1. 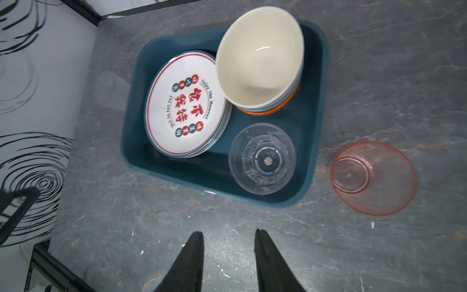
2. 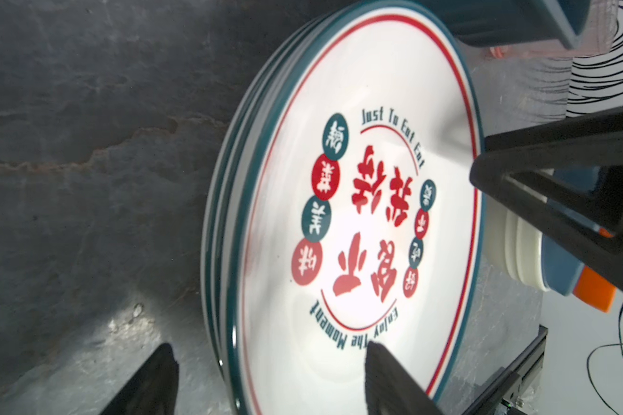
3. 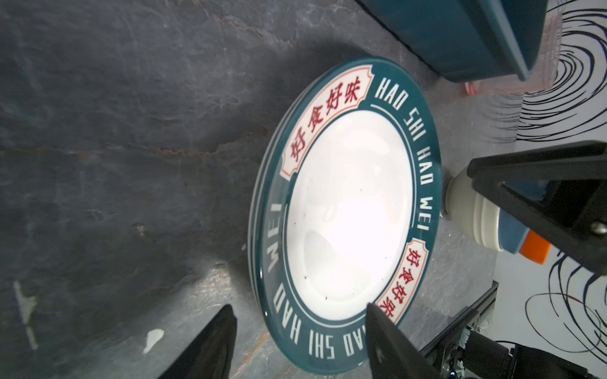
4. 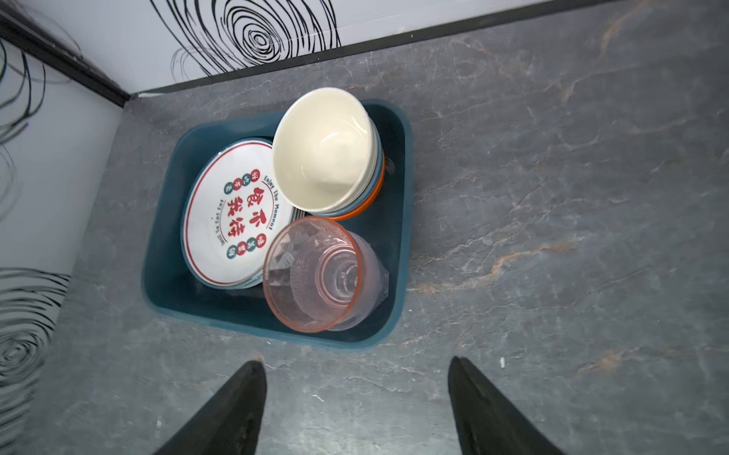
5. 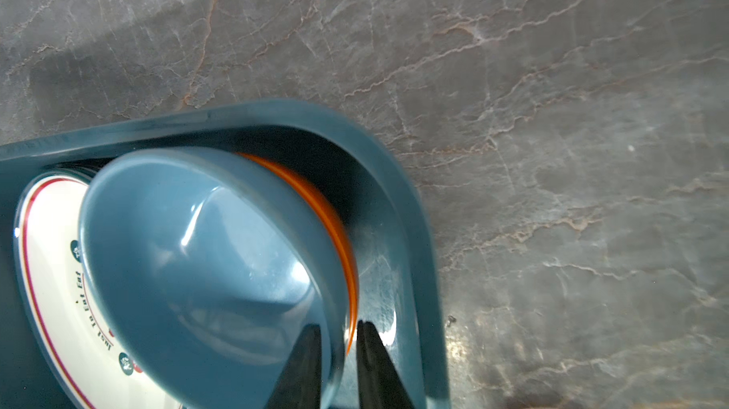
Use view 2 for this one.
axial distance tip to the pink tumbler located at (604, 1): 20.1 centimetres
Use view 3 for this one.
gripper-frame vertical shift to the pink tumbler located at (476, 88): up by 7.7 centimetres
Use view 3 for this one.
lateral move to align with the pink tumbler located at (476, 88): right by 24.5 centimetres
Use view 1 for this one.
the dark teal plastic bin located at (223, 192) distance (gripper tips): 14.5 centimetres
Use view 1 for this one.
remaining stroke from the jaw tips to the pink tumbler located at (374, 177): 12.5 centimetres
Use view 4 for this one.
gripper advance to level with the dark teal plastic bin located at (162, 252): 24.6 centimetres
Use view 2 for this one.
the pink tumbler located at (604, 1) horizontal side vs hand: right
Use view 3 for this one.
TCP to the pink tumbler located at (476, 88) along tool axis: 25.7 centimetres
